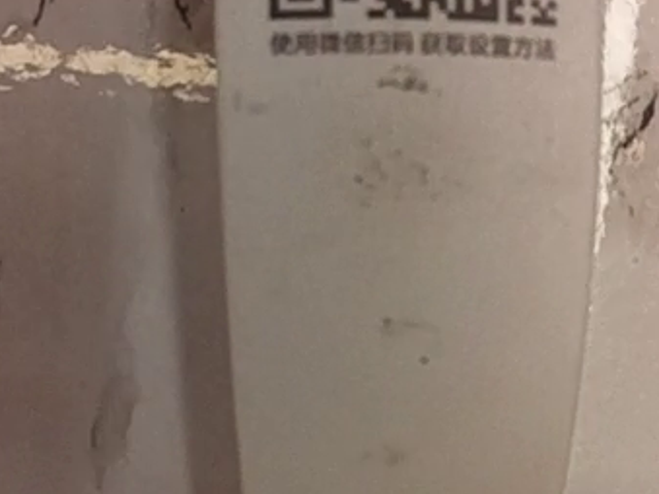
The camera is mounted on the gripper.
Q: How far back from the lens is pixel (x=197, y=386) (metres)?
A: about 0.084 metres
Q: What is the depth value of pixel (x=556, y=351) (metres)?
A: about 0.060 metres
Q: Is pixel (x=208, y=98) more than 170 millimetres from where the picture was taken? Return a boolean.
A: false
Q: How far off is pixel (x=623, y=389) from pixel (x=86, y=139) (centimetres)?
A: about 7.9 centimetres
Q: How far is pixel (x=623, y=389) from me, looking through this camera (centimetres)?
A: about 8.5 centimetres
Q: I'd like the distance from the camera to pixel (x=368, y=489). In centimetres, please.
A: about 6.4 centimetres
